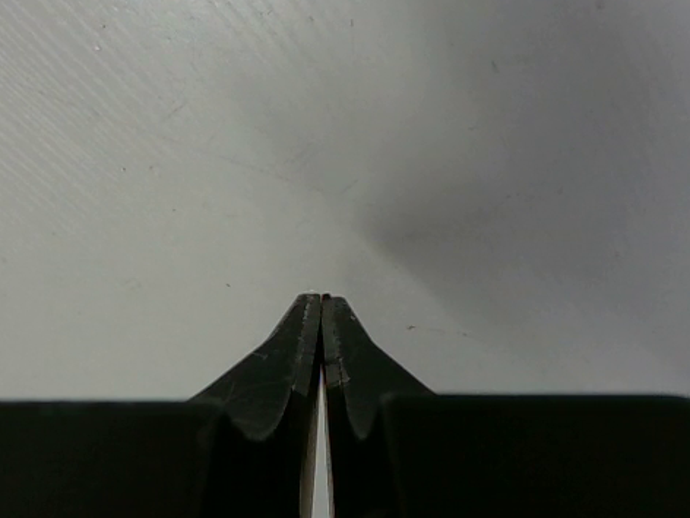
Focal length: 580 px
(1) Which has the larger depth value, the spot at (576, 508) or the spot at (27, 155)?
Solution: the spot at (27, 155)
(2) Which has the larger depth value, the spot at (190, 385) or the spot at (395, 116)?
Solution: the spot at (190, 385)
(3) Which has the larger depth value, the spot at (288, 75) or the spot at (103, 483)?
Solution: the spot at (288, 75)
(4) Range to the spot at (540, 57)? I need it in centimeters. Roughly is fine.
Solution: 13 cm
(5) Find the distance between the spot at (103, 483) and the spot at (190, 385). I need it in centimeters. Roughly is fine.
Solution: 21 cm
